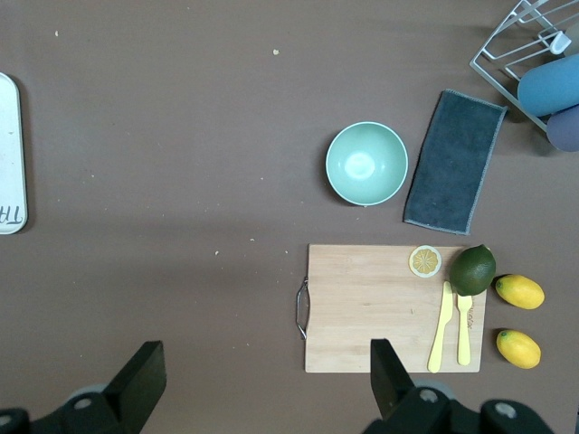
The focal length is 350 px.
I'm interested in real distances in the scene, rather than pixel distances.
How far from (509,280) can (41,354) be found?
0.843 metres

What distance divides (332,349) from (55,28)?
717mm

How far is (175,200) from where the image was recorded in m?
0.604

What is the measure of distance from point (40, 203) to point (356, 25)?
619mm

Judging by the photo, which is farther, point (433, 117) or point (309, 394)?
point (309, 394)

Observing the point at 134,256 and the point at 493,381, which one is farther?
the point at 493,381

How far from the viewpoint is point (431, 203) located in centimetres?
61.9

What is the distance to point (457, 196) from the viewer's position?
2.034 ft

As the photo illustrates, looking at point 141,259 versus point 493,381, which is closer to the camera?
point 141,259

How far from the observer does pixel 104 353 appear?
0.623m

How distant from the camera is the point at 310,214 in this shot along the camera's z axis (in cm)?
61.7

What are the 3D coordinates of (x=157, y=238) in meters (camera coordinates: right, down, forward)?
(-0.233, 0.035, 0.608)

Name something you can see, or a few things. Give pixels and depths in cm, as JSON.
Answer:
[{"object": "dark cloth", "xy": [454, 163], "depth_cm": 61.3}, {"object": "avocado", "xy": [472, 269], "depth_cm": 56.6}, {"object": "wooden cutting board", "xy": [362, 312], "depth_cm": 62.7}, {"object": "lemon slice", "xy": [424, 260], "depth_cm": 62.1}, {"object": "mint-green bowl", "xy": [366, 163], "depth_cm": 60.2}]

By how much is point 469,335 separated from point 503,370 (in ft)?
0.362

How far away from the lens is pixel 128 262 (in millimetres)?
610

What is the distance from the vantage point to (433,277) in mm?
627

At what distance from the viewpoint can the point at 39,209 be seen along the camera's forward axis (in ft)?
1.949

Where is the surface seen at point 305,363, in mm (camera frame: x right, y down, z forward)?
(25, 263, 634)
